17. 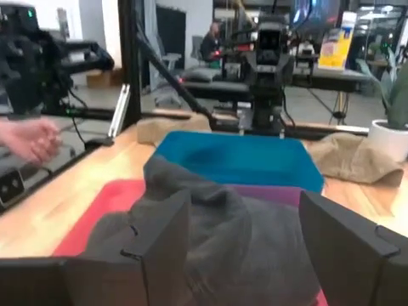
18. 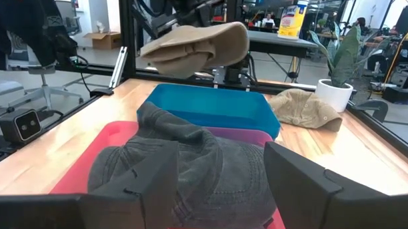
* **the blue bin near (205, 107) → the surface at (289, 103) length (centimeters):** 22.2
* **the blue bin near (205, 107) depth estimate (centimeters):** 54.0
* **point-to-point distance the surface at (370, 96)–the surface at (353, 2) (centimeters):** 209.1
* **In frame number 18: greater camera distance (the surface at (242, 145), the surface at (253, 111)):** surface at (253, 111)
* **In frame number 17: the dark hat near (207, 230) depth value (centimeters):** 24.2
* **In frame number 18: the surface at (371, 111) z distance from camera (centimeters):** 62.7
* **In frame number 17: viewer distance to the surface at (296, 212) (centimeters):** 28.4
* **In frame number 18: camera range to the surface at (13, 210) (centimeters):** 3.5
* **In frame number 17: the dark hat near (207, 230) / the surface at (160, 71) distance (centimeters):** 59.0
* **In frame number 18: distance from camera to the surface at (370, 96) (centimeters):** 319.1
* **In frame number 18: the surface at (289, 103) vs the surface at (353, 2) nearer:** surface at (289, 103)
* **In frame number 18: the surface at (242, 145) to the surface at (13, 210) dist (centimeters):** 26.9
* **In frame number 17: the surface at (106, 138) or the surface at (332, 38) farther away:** surface at (332, 38)
